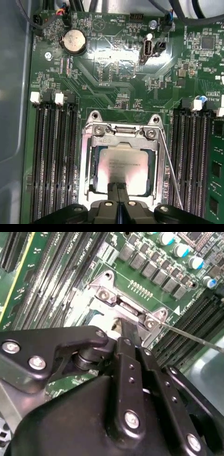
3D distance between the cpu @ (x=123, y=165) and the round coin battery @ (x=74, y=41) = 12 centimetres
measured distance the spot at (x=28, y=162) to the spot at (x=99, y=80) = 10 centimetres
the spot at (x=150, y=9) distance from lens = 19 centimetres
